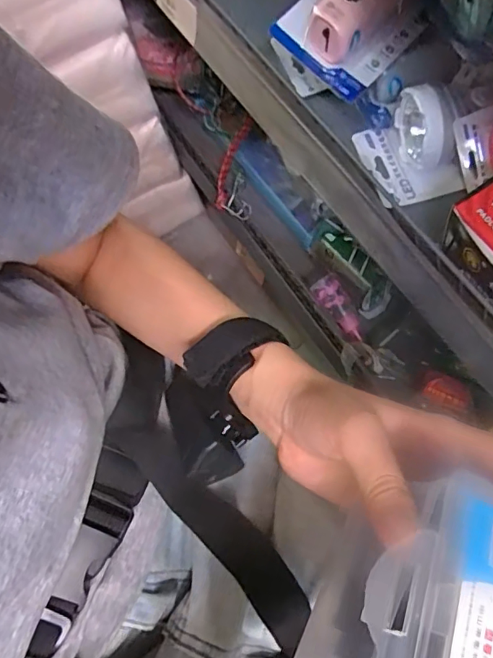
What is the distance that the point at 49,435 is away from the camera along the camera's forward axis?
0.216 meters

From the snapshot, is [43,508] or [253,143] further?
[253,143]

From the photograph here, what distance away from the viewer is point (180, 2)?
0.656 metres

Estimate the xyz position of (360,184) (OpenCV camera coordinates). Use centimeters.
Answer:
(10.6, -12.6, 44.9)

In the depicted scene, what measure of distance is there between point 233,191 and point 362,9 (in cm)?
37.2

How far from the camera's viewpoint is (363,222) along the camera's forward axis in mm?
464

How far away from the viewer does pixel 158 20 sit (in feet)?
2.940

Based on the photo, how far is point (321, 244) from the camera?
698 millimetres

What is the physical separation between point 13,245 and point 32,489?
0.102 metres

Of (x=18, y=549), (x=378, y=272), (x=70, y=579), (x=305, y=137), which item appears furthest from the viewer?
(x=378, y=272)

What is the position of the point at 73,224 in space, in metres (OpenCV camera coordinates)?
(-0.078, -0.046, 0.260)

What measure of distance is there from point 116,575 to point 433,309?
32.1cm

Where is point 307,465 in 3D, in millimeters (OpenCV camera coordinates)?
(32, 70, 238)

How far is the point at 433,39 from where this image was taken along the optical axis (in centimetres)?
47.0

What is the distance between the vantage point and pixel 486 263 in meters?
0.328

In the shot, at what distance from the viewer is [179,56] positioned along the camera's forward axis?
0.901 m

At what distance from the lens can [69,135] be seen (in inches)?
8.90

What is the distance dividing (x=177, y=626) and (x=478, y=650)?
192mm

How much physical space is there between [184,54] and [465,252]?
722 millimetres

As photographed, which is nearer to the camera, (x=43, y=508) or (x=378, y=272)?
(x=43, y=508)

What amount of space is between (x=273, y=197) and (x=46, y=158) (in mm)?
592

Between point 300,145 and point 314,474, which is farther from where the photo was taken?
point 300,145

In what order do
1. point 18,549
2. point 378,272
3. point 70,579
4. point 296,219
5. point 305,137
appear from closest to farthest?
point 18,549 < point 70,579 < point 305,137 < point 378,272 < point 296,219
